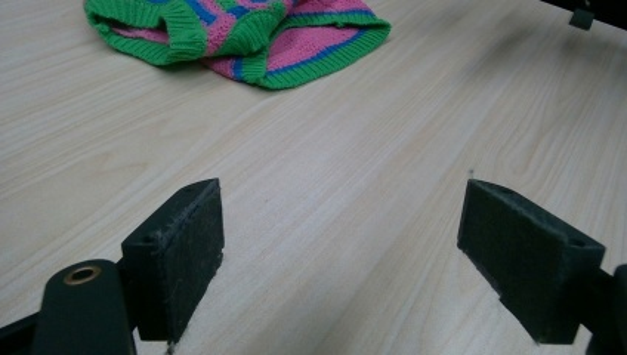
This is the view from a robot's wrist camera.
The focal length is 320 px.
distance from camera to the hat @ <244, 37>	22.5 cm
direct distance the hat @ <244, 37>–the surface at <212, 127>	7.3 cm
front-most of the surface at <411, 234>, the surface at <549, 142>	the surface at <411, 234>
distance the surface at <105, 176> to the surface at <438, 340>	18.4 cm
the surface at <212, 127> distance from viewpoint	20.1 cm
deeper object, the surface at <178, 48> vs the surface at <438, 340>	the surface at <178, 48>
